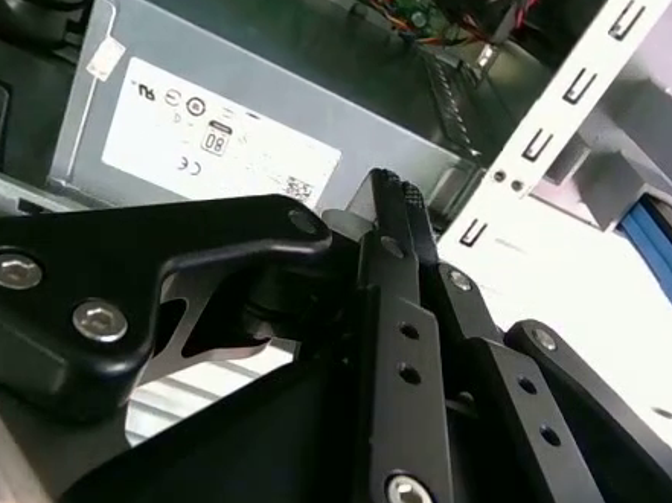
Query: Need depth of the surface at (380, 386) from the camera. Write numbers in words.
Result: eight centimetres
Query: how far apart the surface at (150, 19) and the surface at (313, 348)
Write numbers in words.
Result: thirteen centimetres
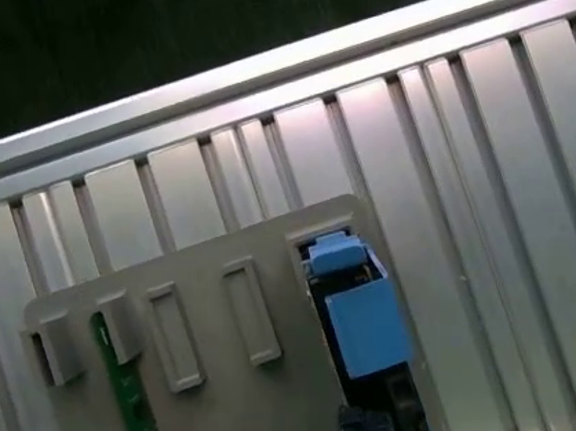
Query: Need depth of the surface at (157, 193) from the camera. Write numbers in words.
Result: thirty-three centimetres
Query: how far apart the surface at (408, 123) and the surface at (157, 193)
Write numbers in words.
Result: sixteen centimetres
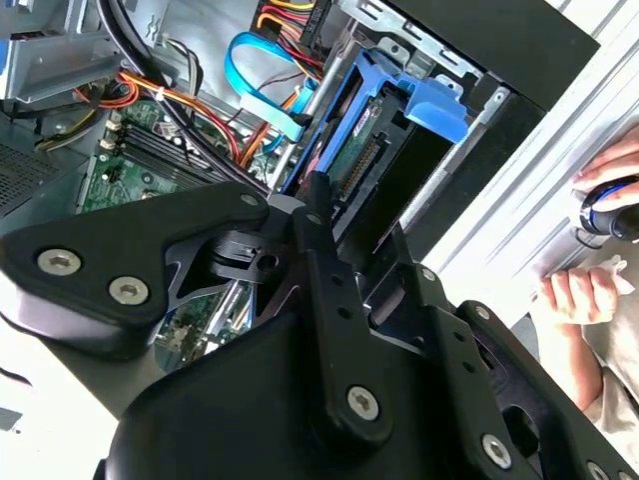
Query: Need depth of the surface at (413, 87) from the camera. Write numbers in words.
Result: twelve centimetres
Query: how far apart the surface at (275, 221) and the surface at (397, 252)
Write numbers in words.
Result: four centimetres
